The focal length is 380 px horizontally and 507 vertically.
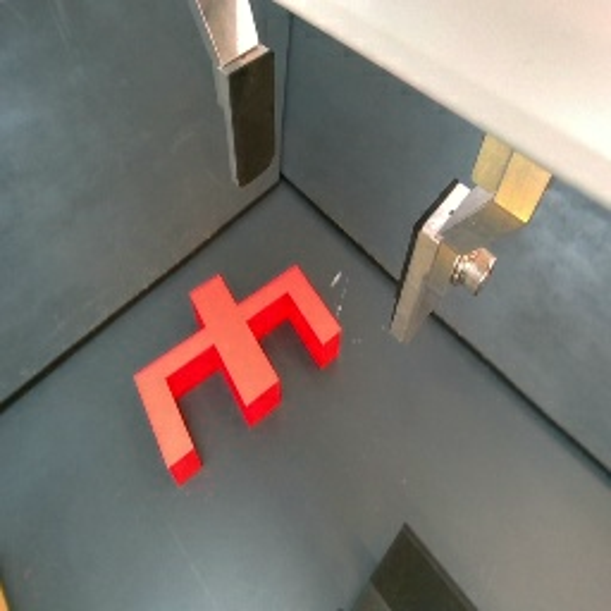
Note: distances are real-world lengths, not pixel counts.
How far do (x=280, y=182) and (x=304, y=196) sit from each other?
0.034 meters

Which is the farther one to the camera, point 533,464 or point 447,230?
point 533,464

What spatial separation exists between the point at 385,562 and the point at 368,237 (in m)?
0.230

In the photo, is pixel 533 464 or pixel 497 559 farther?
pixel 533 464

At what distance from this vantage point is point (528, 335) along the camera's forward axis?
0.312 m

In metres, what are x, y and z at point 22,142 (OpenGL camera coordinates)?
(-0.225, 0.102, -0.303)

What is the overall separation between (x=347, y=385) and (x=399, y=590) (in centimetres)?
12.4

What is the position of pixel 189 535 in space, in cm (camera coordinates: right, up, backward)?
(-7.8, -12.3, -26.6)

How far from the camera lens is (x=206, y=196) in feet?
1.279

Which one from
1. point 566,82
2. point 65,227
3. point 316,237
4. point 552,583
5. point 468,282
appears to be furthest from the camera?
point 316,237

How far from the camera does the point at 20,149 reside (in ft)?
0.989

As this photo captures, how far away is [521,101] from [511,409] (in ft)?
1.001

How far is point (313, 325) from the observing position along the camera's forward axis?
1.037 ft

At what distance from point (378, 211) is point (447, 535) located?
22.9 centimetres

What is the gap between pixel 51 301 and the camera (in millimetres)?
317

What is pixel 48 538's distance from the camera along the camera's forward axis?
0.264 meters

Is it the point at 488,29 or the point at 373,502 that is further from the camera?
the point at 373,502

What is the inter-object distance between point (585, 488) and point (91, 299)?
1.393ft

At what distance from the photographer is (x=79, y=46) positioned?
1.055 feet

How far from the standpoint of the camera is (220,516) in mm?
273

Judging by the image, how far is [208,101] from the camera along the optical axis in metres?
0.387

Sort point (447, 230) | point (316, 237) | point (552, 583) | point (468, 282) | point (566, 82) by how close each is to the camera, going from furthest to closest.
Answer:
point (316, 237), point (552, 583), point (468, 282), point (447, 230), point (566, 82)

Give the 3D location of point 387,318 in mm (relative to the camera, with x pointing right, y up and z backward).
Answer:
(85, -8, -357)
